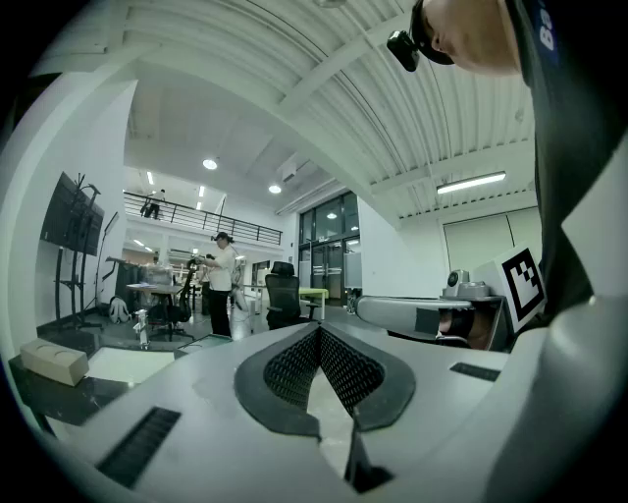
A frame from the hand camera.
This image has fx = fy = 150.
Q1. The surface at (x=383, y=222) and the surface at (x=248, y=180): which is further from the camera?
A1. The surface at (x=248, y=180) lies farther out.

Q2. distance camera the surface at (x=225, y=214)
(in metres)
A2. Depth: 6.06 m.

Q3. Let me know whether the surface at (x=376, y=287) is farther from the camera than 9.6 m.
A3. No

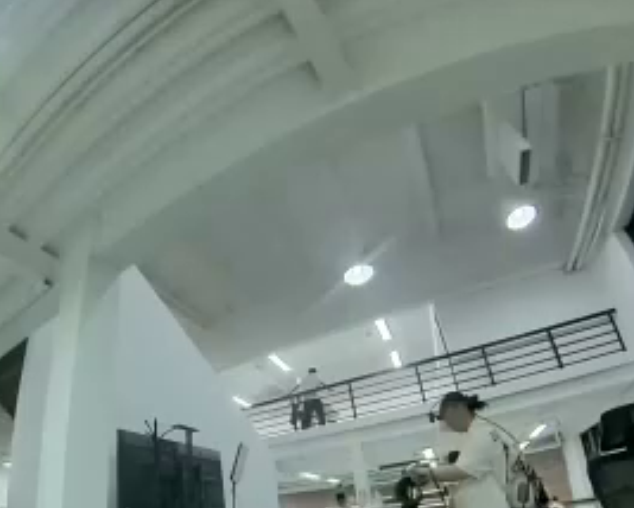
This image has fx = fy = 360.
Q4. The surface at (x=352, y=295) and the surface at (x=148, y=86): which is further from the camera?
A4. The surface at (x=352, y=295) lies farther out.

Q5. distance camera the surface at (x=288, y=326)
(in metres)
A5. Depth: 7.51 m.

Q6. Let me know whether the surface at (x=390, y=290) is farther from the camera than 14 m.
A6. No

